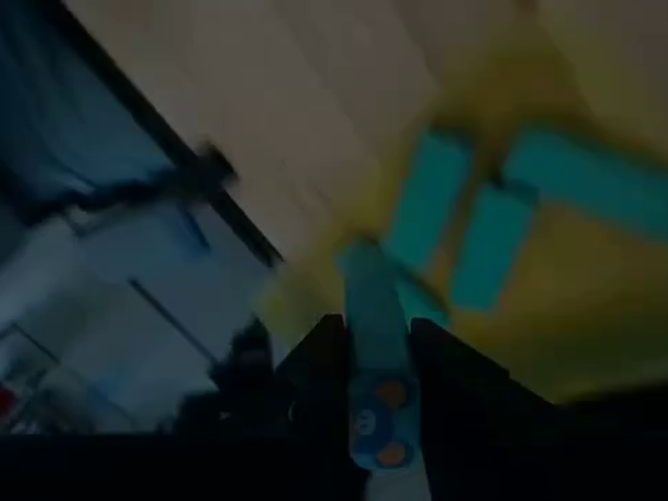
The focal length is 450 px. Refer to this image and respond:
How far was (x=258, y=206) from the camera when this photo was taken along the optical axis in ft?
0.941

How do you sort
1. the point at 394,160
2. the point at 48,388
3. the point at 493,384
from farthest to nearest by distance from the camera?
the point at 48,388, the point at 394,160, the point at 493,384

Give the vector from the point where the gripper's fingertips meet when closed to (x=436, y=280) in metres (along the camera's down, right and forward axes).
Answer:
(-0.002, 0.049, 0.154)

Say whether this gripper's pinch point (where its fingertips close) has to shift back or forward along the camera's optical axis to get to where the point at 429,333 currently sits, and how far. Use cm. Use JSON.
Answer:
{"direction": "back", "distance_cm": 1.8}

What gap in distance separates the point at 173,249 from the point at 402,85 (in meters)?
0.507

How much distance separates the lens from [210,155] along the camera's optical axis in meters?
0.270

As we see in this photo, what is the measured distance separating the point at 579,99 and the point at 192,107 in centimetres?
19.6

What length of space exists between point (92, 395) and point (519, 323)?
3.440 meters

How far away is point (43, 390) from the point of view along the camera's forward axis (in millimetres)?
2958

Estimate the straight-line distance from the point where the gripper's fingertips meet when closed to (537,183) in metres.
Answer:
0.120

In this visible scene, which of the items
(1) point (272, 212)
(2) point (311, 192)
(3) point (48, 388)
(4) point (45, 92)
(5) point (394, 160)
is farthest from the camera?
(3) point (48, 388)

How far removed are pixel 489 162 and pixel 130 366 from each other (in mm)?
2922

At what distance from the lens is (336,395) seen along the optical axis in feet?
0.252

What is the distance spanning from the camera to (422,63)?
0.190m

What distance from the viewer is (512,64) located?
0.176 m

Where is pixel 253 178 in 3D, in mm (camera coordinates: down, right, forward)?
(-43, -48, 272)

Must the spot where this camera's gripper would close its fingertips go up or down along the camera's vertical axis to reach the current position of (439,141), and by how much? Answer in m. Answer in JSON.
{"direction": "up", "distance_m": 0.067}

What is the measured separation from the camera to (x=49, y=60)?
0.417m

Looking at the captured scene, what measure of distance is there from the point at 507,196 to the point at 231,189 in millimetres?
167

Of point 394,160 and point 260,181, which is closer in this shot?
point 394,160

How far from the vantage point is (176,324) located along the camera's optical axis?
236.9 centimetres

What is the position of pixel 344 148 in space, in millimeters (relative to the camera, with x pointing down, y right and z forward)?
(-53, 5, 233)

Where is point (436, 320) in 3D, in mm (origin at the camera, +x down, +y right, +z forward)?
(40, 59, 259)

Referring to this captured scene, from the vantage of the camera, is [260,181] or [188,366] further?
[188,366]

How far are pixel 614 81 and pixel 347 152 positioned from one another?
119 millimetres

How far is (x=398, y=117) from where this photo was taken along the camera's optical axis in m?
0.210

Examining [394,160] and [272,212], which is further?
[272,212]
